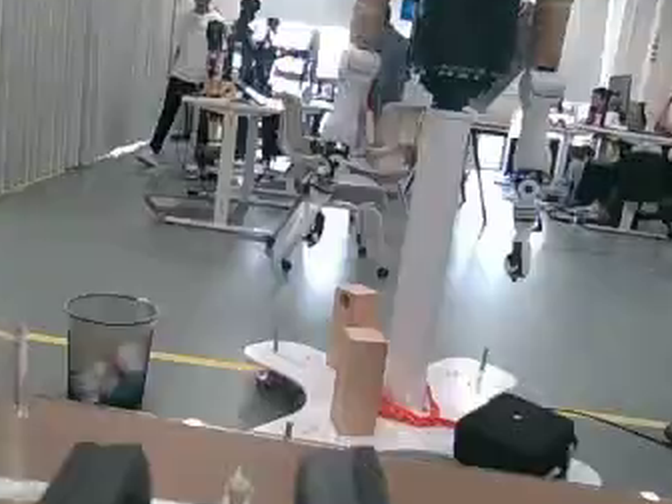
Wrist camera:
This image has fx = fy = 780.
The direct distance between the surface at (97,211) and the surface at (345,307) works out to 2.799 meters.
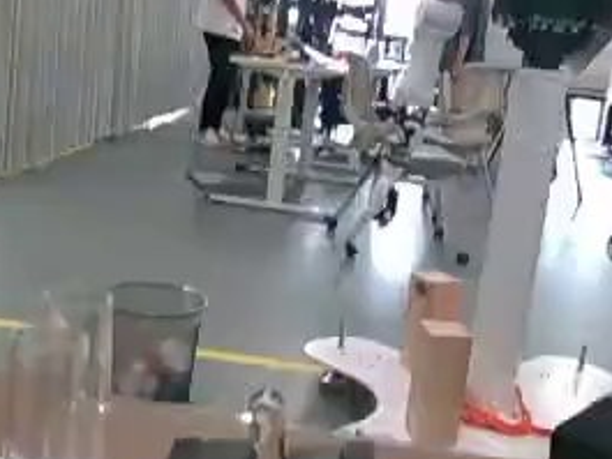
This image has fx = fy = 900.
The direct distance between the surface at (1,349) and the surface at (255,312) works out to 0.859 meters.
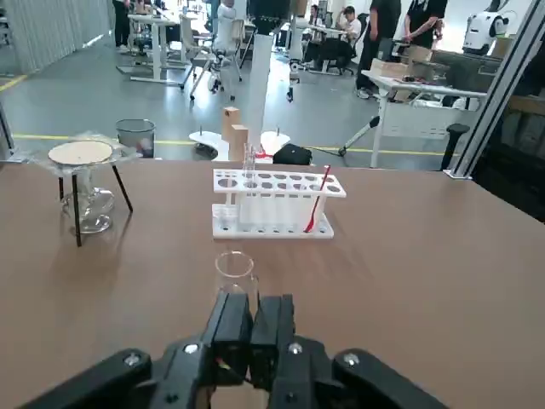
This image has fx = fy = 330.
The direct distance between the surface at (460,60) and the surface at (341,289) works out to 2.596 meters.
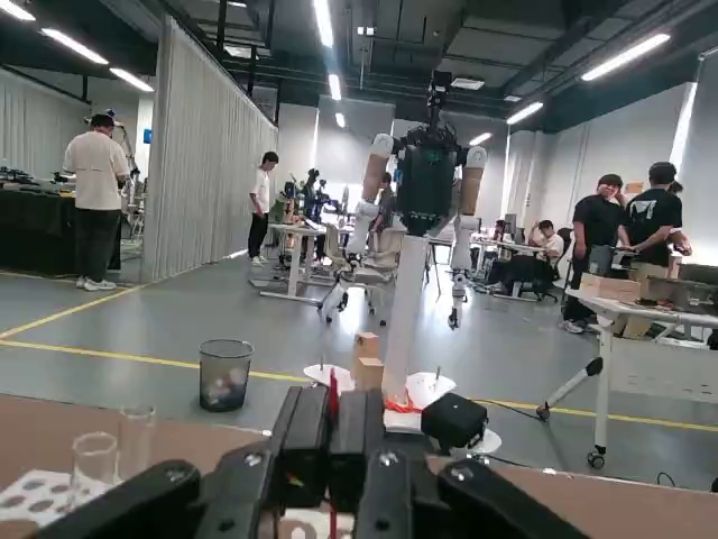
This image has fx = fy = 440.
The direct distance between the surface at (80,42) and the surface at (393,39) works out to 4.506 meters.
